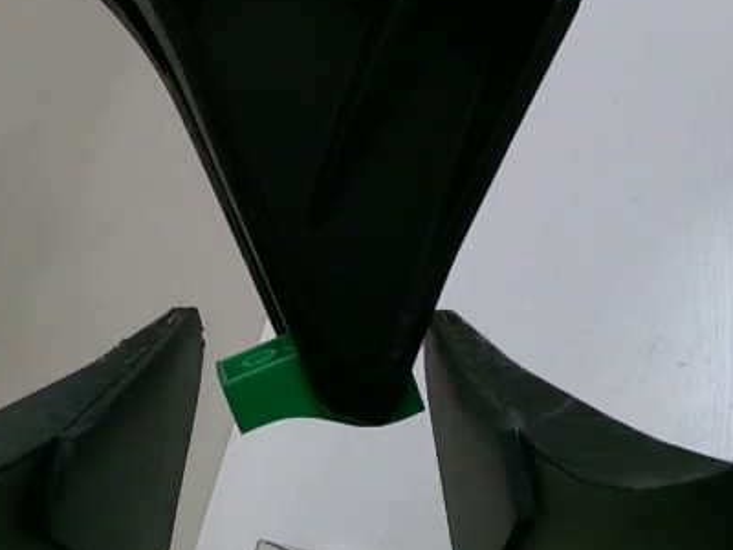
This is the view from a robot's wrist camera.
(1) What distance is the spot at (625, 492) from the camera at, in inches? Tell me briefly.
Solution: The spot at (625, 492) has a depth from the camera of 1.8 in.
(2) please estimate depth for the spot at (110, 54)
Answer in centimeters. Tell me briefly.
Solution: The spot at (110, 54) appears at a camera distance of 56.5 cm.
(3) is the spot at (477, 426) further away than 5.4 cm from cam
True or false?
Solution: true
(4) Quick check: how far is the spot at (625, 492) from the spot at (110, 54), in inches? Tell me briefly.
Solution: The spot at (625, 492) and the spot at (110, 54) are 23.5 in apart.
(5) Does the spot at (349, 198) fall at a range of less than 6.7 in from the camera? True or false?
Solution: true
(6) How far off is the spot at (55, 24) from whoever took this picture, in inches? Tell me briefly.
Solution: The camera sees the spot at (55, 24) at a depth of 20.8 in.
